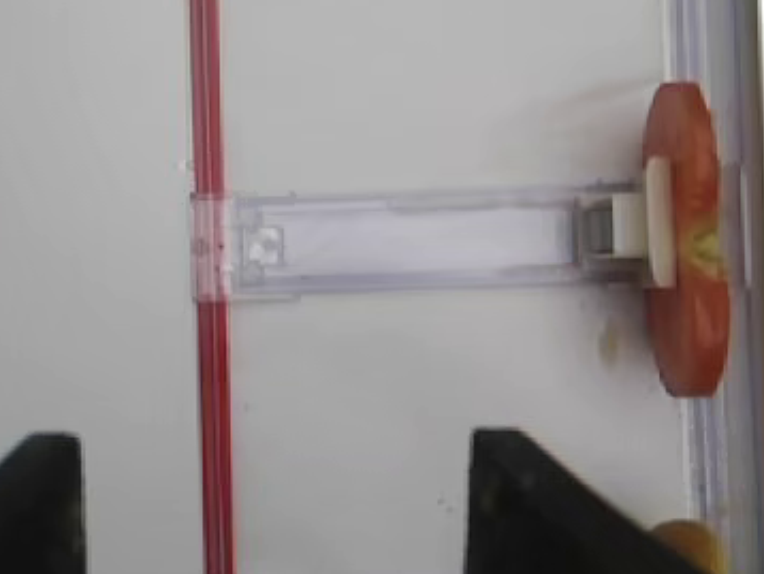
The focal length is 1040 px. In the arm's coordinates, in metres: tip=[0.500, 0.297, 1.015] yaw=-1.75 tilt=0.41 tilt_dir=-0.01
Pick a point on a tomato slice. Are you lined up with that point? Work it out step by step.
Tomato slice: at (686, 314)
Where the gripper would land: (316, 361)
Offset right in the picture: about 0.109 m
Offset up in the picture: about 0.018 m
Picture right, in the arm's axes = (cos(yaw), sin(yaw)) = (cos(-1.75), sin(-1.75)) = (-0.178, -0.984)
Picture up, in the arm's axes = (-sin(yaw), cos(yaw)) = (0.984, -0.178)
Move = offset right * picture right + offset up * picture up = 0.109 * (-0.178, -0.984) + 0.018 * (0.984, -0.178) = (-0.002, -0.110) m
New position = tip + move = (0.500, 0.297) + (-0.002, -0.110) = (0.498, 0.187) m
Distance to move = sqrt((-0.002)^2 + (-0.110)^2) = 0.110 m
Lined up (within 0.02 m)? 0.110 >= 0.02, so no
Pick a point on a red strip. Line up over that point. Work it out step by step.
Red strip: at (208, 122)
Where the gripper would land: (316, 361)
Offset right in the picture: about -0.038 m
Offset up in the picture: about 0.086 m
Picture right, in the arm's axes = (cos(yaw), sin(yaw)) = (cos(-1.75), sin(-1.75)) = (-0.178, -0.984)
Picture up, in the arm's axes = (-sin(yaw), cos(yaw)) = (0.984, -0.178)
Move = offset right * picture right + offset up * picture up = -0.038 * (-0.178, -0.984) + 0.086 * (0.984, -0.178) = (0.091, 0.022) m
New position = tip + move = (0.500, 0.297) + (0.091, 0.022) = (0.591, 0.319) m
Distance to move = sqrt(0.091^2 + 0.022^2) = 0.094 m
Already lined up (within 0.02 m)? 0.094 >= 0.02, so no
